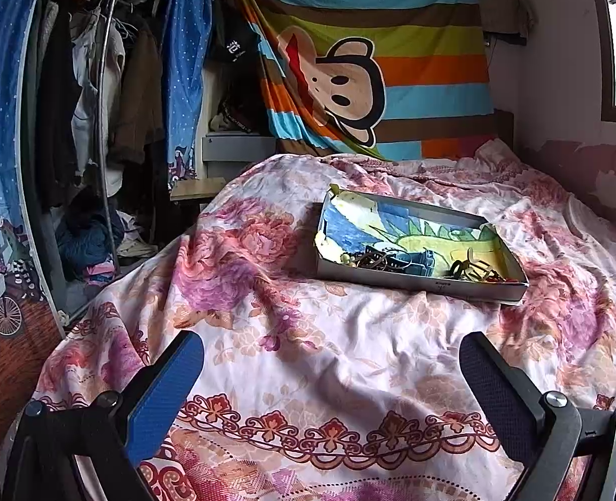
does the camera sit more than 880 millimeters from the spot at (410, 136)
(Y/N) Y
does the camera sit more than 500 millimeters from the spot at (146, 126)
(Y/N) Y
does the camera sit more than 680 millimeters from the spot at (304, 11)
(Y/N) Y
